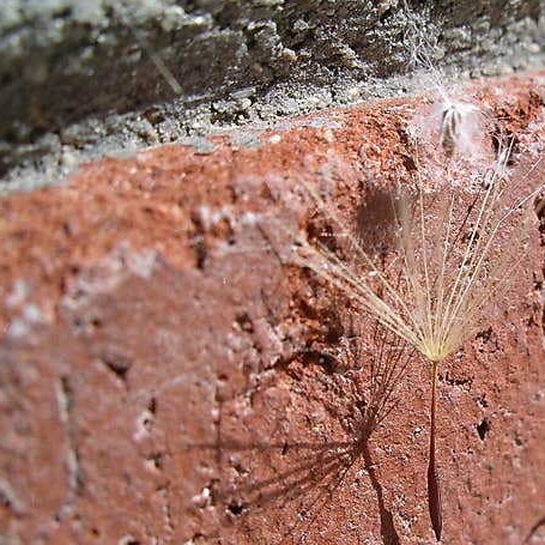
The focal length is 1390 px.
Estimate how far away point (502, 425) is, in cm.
6.6
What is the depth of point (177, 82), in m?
0.056
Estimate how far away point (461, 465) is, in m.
0.064
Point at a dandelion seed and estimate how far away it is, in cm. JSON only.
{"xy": [434, 267], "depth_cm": 6.1}
